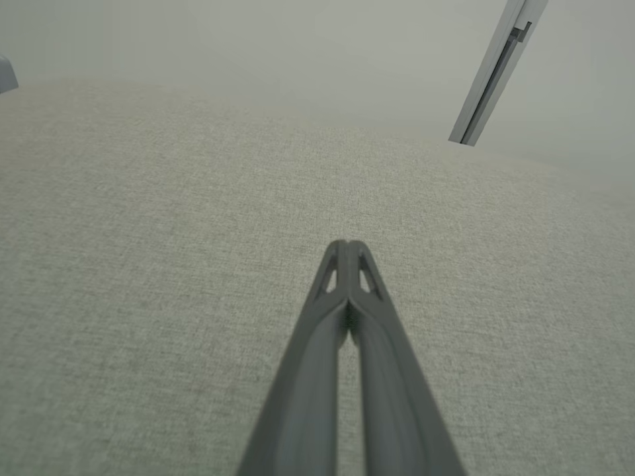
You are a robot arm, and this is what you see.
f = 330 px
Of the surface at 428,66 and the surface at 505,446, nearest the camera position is the surface at 505,446.
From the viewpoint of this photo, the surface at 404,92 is 64 cm away.
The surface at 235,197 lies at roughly 24 cm from the camera.
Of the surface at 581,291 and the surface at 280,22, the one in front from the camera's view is the surface at 581,291.
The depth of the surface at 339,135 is 35 cm.
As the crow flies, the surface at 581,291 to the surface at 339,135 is 27 cm.
